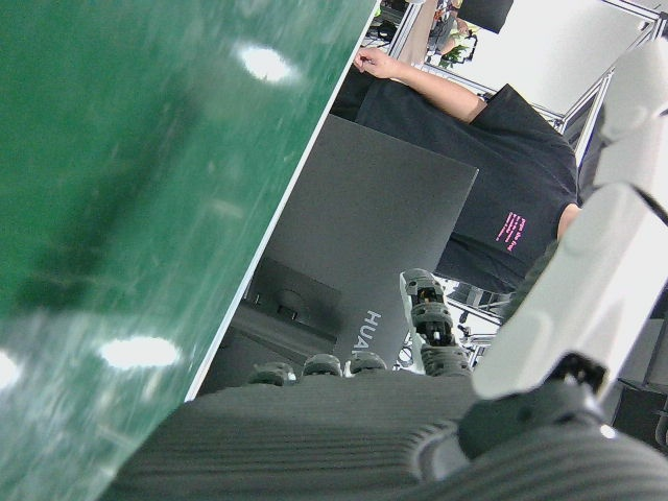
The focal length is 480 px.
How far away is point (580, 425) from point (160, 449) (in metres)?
0.066

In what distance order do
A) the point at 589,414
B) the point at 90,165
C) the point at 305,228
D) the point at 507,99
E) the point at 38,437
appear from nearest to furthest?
the point at 589,414 < the point at 90,165 < the point at 38,437 < the point at 305,228 < the point at 507,99

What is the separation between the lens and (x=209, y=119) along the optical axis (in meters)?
0.151

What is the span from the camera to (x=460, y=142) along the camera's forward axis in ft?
3.591

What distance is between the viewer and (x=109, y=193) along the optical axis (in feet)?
0.383

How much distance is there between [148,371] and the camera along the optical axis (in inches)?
7.58

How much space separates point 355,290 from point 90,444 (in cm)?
49.0

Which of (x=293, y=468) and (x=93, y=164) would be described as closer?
(x=293, y=468)

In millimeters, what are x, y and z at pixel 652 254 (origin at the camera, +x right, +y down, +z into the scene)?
(47, 0, 71)

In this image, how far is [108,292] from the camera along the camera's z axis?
13.6cm

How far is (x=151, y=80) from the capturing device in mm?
115

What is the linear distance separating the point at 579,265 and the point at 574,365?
0.049 feet

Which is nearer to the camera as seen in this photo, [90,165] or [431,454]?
[431,454]

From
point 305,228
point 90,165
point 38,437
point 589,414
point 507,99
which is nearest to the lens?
point 589,414

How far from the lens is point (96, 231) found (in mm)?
118

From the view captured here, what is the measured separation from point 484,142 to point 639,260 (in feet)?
3.622

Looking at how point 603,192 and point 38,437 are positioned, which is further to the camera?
point 38,437

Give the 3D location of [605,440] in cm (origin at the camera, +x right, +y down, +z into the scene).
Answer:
(3.5, 2.4, 6.3)

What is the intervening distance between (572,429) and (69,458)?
0.155 metres

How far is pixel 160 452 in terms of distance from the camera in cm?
8.1

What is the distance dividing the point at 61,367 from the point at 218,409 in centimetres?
6.7

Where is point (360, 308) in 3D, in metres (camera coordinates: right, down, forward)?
(0.033, 0.072, 0.644)

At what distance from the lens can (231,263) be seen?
0.807ft
